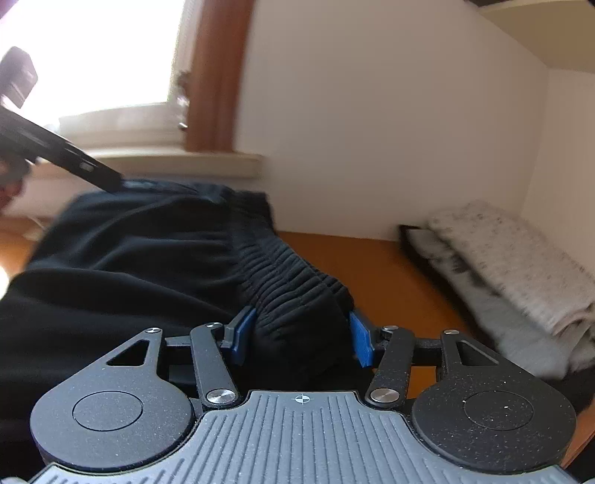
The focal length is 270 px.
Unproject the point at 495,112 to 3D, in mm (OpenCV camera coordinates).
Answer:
(339, -243, 368)

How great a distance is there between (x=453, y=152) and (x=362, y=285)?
278mm

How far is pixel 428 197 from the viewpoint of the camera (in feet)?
1.473

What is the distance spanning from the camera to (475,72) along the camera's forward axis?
13.36 inches

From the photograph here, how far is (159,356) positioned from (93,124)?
59.5cm

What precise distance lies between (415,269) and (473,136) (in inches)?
9.95

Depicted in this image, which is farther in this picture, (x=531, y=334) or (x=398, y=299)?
(x=398, y=299)

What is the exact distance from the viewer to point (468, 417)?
45 mm

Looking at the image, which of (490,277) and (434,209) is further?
(434,209)

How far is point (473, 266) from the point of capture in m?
0.340

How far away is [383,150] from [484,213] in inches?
8.30

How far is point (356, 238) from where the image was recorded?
1.601 feet

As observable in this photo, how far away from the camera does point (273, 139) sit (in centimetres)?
40.1

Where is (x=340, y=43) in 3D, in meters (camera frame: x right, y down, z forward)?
(0.053, -0.301, 0.327)

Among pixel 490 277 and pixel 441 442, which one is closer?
pixel 441 442

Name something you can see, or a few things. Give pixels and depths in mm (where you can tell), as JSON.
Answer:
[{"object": "black garment", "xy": [130, 253]}, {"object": "wooden table", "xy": [375, 268], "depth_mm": 401}]

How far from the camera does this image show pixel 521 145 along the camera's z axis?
0.387 meters

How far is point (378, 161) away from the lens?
424 mm
